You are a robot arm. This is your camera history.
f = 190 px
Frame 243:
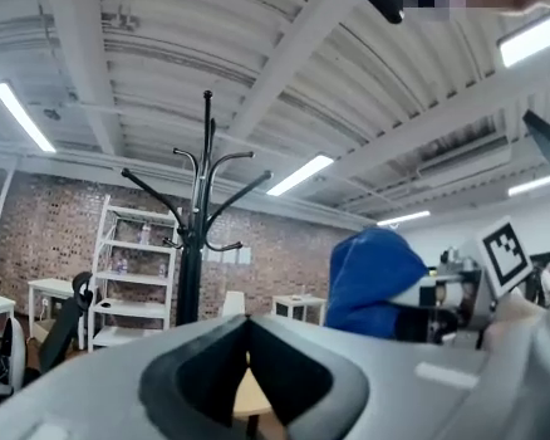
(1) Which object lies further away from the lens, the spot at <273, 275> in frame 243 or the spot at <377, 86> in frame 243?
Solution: spot at <273, 275> in frame 243
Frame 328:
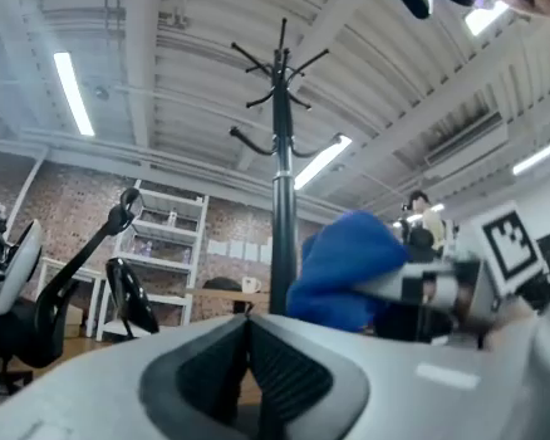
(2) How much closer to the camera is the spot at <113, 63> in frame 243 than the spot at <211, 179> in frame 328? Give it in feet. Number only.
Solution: 6.1
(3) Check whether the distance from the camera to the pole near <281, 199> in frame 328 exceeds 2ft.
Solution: No
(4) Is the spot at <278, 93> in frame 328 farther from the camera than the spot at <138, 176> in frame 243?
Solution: No
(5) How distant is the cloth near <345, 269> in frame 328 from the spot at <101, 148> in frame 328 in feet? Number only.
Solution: 11.1
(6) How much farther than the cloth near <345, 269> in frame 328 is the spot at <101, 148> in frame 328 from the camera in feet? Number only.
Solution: 6.1
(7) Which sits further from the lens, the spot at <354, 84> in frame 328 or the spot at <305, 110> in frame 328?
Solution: spot at <305, 110> in frame 328
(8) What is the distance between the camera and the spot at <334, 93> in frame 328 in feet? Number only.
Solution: 6.5
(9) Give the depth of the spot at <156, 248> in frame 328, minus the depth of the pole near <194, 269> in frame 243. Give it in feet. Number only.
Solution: 6.1
